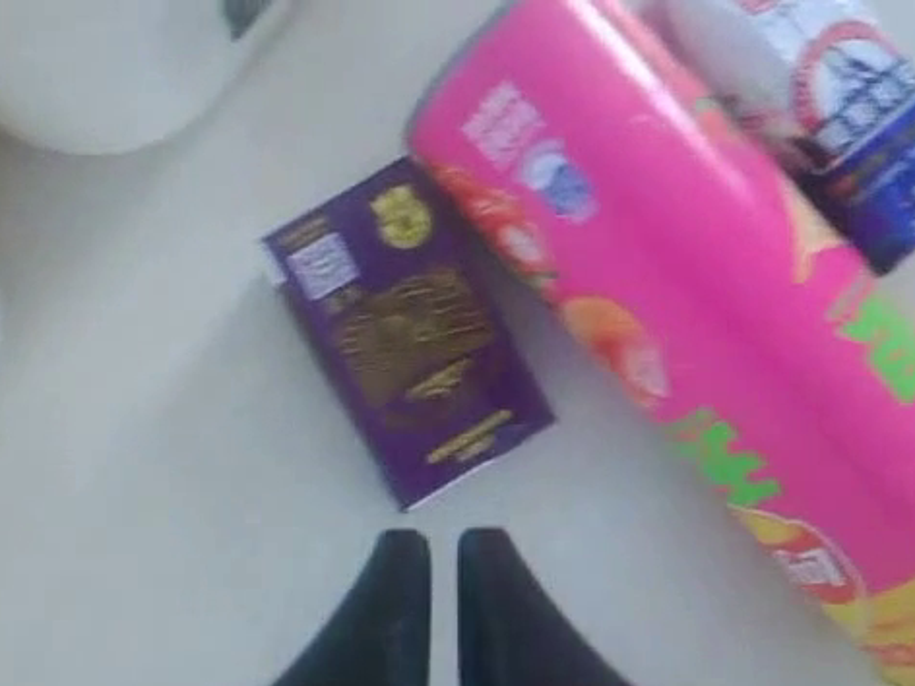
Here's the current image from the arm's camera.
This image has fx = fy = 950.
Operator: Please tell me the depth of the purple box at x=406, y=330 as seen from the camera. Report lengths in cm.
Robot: 26.1 cm
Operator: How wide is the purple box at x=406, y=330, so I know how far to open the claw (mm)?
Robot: 49 mm
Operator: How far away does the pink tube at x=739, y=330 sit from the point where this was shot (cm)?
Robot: 23.3 cm
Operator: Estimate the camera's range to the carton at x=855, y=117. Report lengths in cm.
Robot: 25.1 cm
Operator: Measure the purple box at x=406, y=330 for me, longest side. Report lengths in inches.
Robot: 3.3 in
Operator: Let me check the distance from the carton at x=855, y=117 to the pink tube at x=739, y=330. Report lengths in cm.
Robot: 6.9 cm
